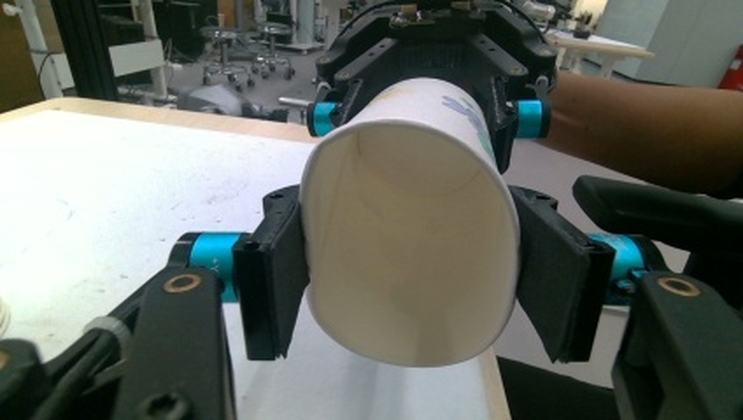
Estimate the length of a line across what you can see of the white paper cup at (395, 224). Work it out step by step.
True span ≈ 5.1 cm
Opposite edges: (305, 232), (516, 214)
Span in the image = sqrt((516 - 305)^2 + (232 - 214)^2) = 212 px
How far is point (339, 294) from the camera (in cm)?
10.4
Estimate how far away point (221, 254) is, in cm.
8.4
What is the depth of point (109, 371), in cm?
6.4
